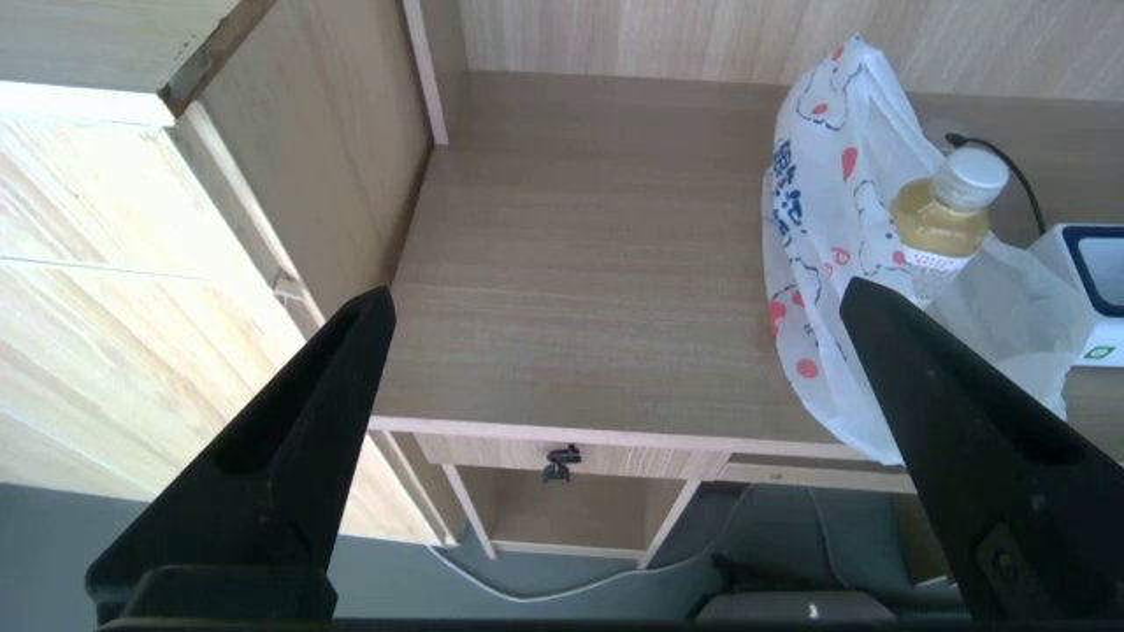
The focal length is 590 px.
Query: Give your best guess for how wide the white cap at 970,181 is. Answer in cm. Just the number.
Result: 3.6
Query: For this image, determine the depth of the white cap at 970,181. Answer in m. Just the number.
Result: 0.352
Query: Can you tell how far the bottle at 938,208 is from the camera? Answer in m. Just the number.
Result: 0.374
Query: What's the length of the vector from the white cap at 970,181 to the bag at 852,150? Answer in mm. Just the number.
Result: 88
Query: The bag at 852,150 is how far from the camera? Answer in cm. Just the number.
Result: 42.1
